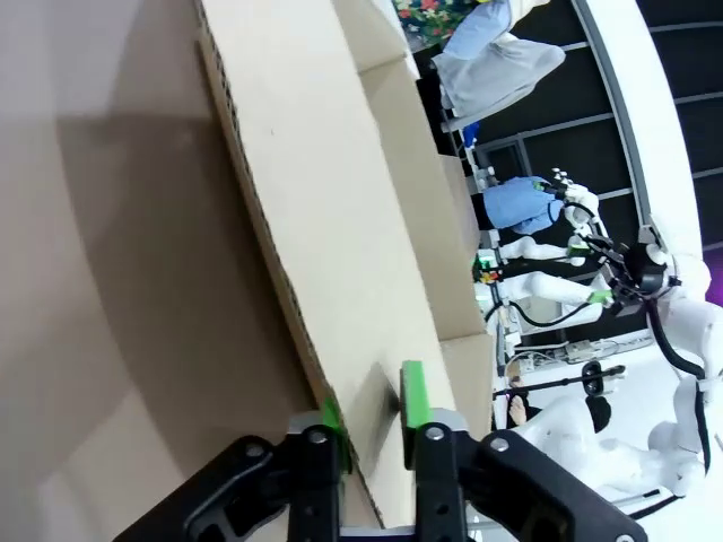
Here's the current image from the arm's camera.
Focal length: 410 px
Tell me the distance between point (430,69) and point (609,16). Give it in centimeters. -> 261.9 centimeters.
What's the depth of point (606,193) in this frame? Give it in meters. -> 3.825 meters.
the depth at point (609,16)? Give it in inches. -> 123.1 inches.
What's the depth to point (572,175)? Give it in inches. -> 153.9 inches.
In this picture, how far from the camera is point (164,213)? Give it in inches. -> 7.8 inches.
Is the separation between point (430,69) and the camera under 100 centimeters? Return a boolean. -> False
